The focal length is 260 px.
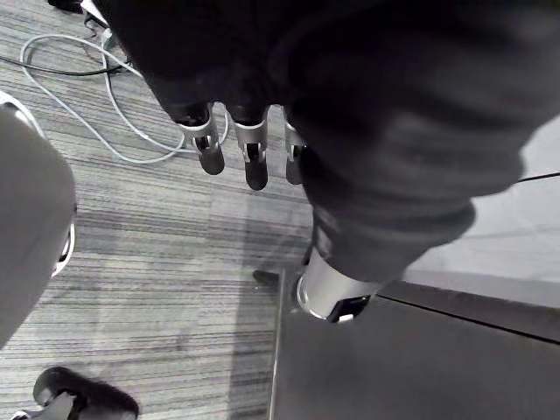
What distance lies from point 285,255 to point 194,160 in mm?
304

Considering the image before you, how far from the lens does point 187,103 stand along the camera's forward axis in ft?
0.222

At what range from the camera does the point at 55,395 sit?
17.84 inches

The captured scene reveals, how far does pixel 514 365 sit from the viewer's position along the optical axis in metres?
0.135

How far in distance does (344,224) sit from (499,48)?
4.4 cm

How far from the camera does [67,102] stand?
0.512 m

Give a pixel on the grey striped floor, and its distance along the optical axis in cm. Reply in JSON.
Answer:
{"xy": [175, 254], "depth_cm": 56.0}

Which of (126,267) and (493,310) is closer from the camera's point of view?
(493,310)

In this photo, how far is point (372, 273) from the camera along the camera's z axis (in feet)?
0.298

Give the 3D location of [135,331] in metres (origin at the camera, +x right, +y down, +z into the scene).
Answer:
(-0.299, 0.222, 0.525)

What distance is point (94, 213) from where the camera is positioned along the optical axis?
1.685 ft

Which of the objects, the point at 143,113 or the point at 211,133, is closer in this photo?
the point at 211,133

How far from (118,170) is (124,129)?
8.6 centimetres

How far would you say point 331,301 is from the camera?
0.372 feet

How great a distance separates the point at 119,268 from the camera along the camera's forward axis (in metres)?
0.522

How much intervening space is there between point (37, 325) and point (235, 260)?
0.366m

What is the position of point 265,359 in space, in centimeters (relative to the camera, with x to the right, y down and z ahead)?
(-5.0, 32.8, 61.9)

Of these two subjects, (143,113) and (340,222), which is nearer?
(340,222)
